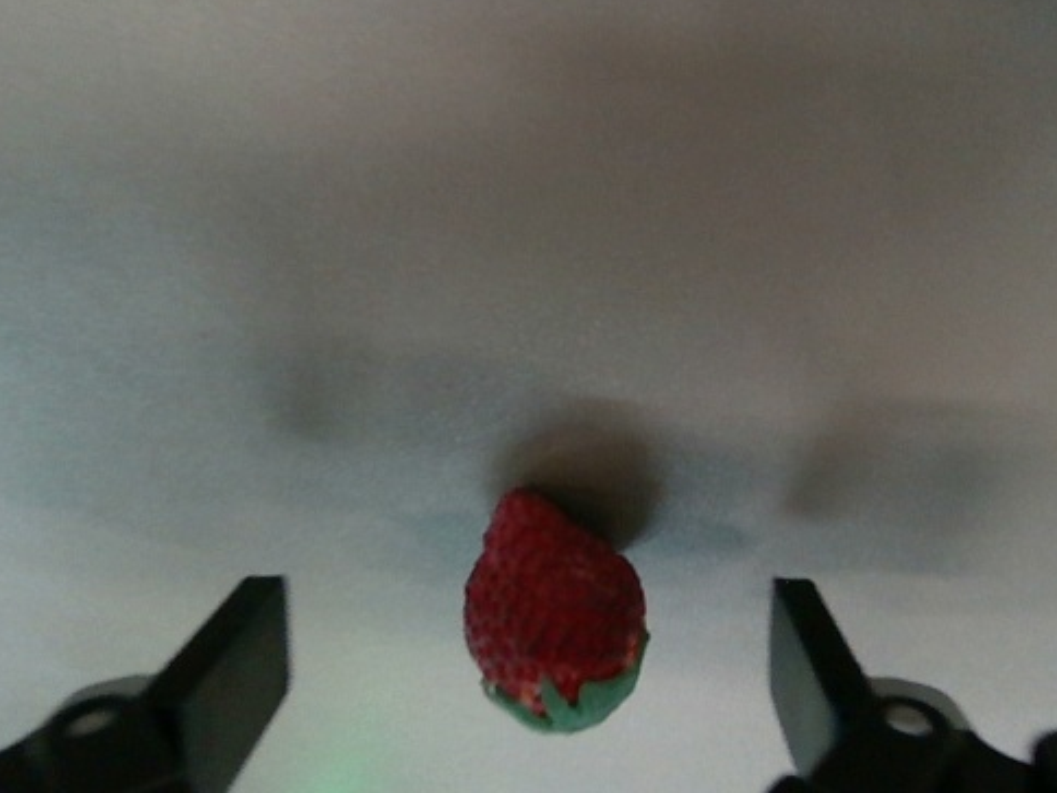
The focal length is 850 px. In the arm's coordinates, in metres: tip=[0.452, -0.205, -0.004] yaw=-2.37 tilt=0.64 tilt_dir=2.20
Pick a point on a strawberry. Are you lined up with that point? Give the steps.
Strawberry: pixel (555, 601)
Going straight down, the gripper lands at: (530, 598)
Offset right in the picture ≈ 0.007 m
Offset up in the picture ≈ 0.029 m
Picture right, in the arm's axes = (cos(yaw), sin(yaw)) = (cos(-2.37), sin(-2.37)) = (-0.717, -0.697)
Picture up, in the arm's axes = (-sin(yaw), cos(yaw)) = (0.697, -0.717)
Move = offset right × picture right + offset up × picture up = 0.007 × (-0.717, -0.697) + 0.029 × (0.697, -0.717) = (0.015, -0.026) m
Goal = tip + move = (0.452, -0.205) + (0.015, -0.026) = (0.467, -0.231) m
Distance to move = √(0.015² + (-0.026)²) = 0.030 m
Lined up (within 0.02 m)? 0.030 ≥ 0.02, so no
